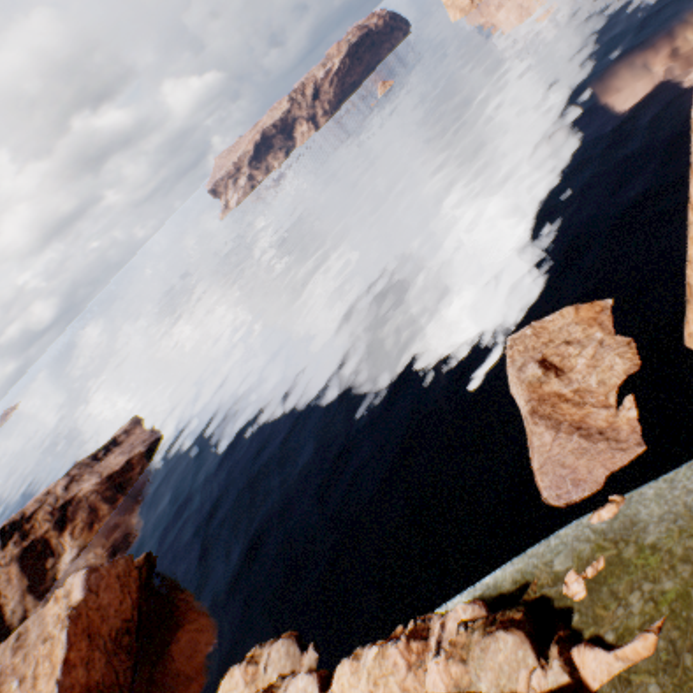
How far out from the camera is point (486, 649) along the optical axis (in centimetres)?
2563

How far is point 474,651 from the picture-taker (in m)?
26.2

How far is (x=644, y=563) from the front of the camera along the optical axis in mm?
24262

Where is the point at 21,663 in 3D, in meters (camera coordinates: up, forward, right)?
(-26.64, 58.09, -27.32)

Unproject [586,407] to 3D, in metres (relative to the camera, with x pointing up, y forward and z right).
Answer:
(-3.48, 32.40, 14.26)

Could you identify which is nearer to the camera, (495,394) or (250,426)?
(495,394)

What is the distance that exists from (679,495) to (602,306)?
14.7 meters

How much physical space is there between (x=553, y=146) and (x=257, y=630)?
51.3 m

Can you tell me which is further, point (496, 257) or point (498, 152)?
point (498, 152)

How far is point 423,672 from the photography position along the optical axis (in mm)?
27422

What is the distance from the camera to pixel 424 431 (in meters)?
44.2

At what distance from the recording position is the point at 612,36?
60.9 m

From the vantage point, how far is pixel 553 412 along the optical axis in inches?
1301

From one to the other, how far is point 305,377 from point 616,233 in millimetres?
39233

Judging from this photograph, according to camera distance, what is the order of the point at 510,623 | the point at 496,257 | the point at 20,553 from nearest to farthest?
the point at 510,623, the point at 496,257, the point at 20,553

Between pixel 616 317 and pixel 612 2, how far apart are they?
2305 inches

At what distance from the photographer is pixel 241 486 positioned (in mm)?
62760

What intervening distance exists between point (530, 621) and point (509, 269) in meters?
29.8

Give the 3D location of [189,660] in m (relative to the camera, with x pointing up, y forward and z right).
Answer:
(-24.04, 50.78, -11.75)

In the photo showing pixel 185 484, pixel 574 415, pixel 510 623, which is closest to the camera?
pixel 510 623

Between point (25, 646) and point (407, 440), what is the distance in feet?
132

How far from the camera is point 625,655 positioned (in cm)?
2199

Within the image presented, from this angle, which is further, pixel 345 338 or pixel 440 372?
pixel 345 338
